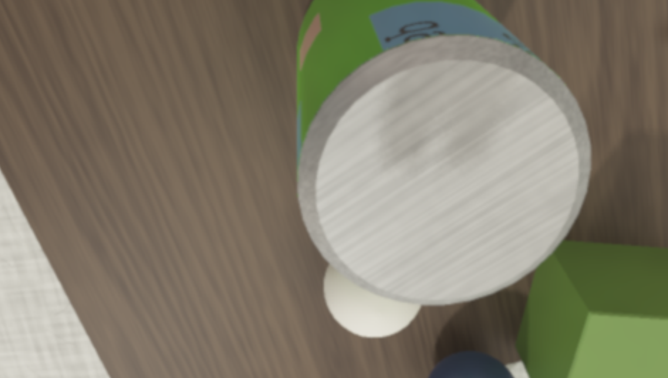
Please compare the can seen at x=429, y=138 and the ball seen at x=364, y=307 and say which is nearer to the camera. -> the can
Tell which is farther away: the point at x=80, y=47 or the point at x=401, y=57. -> the point at x=80, y=47
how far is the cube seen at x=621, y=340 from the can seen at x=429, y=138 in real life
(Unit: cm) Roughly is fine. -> 15 cm
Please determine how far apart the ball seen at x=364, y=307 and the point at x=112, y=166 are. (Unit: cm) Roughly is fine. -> 11 cm
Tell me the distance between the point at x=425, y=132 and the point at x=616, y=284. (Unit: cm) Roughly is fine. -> 16 cm
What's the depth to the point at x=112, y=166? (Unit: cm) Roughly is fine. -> 29 cm
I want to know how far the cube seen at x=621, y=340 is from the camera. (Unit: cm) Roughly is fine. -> 27 cm
